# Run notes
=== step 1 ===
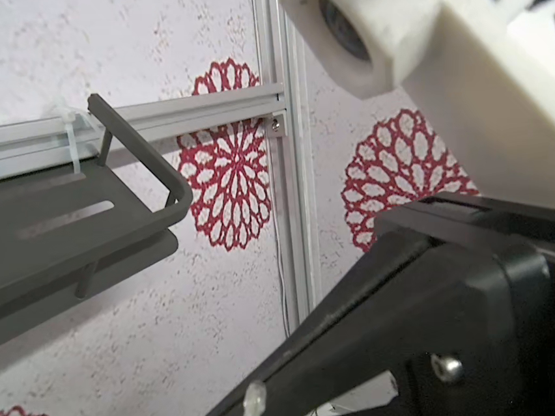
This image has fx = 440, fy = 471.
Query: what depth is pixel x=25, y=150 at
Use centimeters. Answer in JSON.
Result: {"estimate_cm": 28}
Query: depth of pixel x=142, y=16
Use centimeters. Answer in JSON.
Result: {"estimate_cm": 37}
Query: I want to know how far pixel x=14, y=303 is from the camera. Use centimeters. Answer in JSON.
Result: {"estimate_cm": 19}
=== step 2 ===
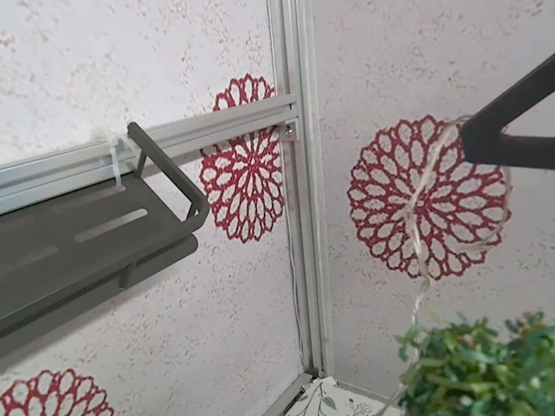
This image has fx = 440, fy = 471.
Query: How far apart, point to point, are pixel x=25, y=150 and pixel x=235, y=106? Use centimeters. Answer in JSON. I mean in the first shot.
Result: {"estimate_cm": 24}
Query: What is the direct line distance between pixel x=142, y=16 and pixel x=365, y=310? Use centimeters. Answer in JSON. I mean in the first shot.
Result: {"estimate_cm": 34}
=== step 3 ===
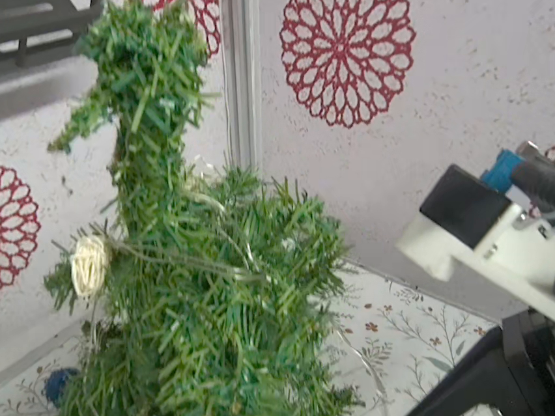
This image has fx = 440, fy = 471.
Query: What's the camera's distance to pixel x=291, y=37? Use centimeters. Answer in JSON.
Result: {"estimate_cm": 71}
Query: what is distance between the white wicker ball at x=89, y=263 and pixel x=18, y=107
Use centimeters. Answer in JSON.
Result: {"estimate_cm": 32}
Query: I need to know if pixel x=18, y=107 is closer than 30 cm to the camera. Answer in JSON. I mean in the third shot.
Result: {"estimate": false}
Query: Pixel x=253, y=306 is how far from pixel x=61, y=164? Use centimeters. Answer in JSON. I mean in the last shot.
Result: {"estimate_cm": 41}
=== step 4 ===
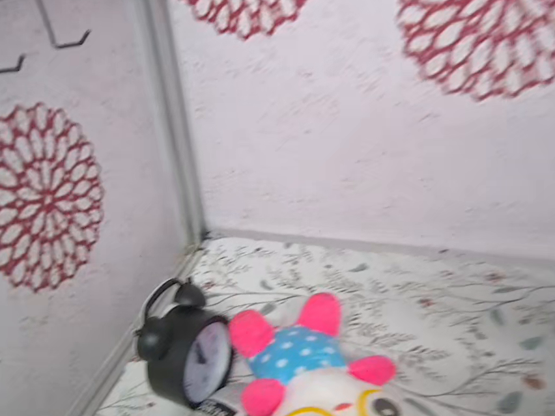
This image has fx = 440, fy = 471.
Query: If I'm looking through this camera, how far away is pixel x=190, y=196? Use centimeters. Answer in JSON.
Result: {"estimate_cm": 64}
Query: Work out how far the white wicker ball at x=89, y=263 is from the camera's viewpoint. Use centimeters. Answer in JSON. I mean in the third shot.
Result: {"estimate_cm": 24}
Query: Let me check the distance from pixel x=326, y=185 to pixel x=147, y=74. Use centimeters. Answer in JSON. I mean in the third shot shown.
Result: {"estimate_cm": 61}
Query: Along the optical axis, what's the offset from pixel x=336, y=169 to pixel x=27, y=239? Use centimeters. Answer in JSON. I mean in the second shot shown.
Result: {"estimate_cm": -37}
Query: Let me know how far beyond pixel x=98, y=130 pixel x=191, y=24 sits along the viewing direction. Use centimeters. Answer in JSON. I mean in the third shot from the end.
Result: {"estimate_cm": 7}
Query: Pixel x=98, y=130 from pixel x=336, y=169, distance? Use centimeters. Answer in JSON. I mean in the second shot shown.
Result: {"estimate_cm": 37}
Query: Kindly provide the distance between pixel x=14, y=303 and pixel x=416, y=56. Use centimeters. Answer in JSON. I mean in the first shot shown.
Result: {"estimate_cm": 19}
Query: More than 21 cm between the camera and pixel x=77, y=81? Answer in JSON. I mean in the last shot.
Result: {"estimate": true}
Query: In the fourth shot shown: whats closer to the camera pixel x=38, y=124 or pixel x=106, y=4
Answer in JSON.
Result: {"estimate": "pixel x=38, y=124"}
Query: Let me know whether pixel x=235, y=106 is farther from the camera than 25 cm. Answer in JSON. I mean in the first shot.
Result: {"estimate": true}
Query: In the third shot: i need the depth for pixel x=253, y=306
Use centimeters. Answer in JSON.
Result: {"estimate_cm": 22}
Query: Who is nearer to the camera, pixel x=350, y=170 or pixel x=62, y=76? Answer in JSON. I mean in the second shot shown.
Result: {"estimate": "pixel x=62, y=76"}
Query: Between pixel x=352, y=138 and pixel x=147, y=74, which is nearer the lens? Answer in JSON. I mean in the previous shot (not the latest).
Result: {"estimate": "pixel x=147, y=74"}
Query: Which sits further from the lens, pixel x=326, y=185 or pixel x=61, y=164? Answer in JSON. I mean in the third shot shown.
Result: {"estimate": "pixel x=326, y=185"}
